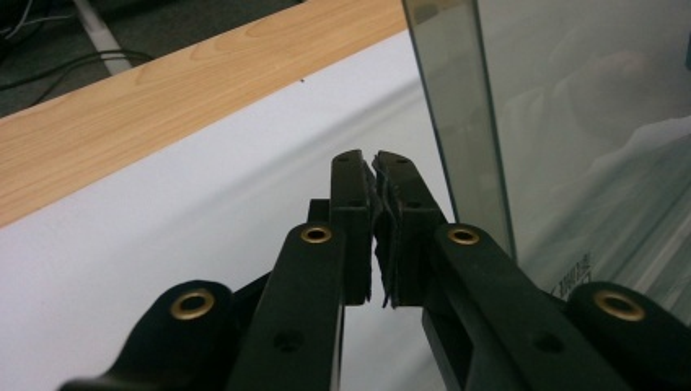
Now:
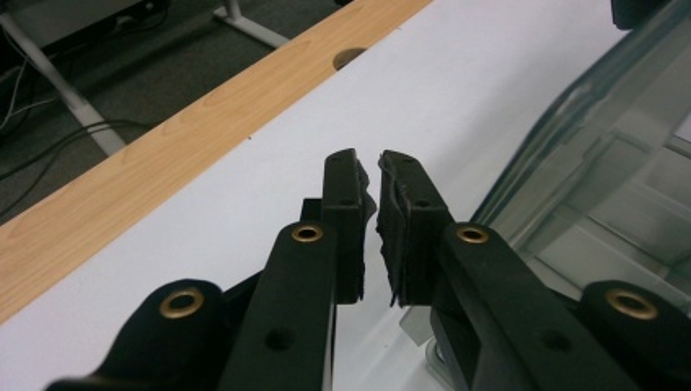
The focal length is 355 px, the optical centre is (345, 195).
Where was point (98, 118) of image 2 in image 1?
[115, 45]
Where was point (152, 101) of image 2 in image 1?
[174, 39]
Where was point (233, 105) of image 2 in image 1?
[282, 40]
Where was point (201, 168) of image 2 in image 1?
[233, 107]
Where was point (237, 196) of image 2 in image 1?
[278, 149]
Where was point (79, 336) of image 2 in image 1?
[42, 294]
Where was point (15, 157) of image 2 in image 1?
[20, 69]
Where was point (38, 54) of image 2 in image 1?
out of view
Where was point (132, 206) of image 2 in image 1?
[141, 136]
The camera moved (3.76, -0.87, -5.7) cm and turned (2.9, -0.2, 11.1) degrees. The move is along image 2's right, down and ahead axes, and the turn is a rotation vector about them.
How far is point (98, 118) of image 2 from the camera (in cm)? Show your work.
Match in image 1: (115, 45)
Lens distortion: small
Without the rotation = (115, 45) rotated by (-2.9, 0.2, -11.1) degrees = (98, 112)
Parallax in y = 112 - 118 = -6 px, too small to triangulate
Depth ≈ 129.5 cm
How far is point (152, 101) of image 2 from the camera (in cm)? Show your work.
Match in image 1: (174, 39)
Lens distortion: small
Without the rotation = (174, 39) rotated by (-2.9, 0.2, -11.1) degrees = (154, 95)
Parallax in y = 95 - 101 = -6 px, too small to triangulate
Depth ≈ 134.9 cm
